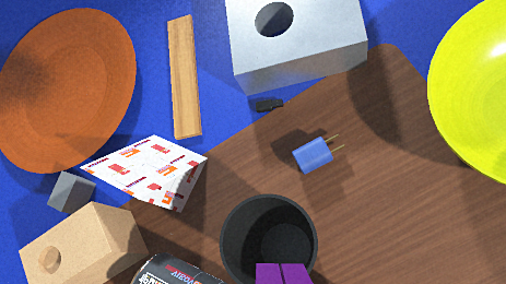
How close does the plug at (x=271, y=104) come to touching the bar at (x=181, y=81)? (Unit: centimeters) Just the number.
7.1
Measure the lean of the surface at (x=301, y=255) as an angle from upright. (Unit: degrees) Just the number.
90
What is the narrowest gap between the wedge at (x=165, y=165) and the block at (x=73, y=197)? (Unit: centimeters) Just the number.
5.0
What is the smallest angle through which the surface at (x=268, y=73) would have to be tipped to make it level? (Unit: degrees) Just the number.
90
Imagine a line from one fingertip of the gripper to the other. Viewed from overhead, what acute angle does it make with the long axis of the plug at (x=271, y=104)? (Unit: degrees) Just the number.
2
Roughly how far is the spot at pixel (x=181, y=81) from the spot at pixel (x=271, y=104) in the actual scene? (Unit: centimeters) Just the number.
12.3
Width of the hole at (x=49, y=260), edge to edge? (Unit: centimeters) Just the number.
3.0
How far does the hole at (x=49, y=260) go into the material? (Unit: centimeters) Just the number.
0.8
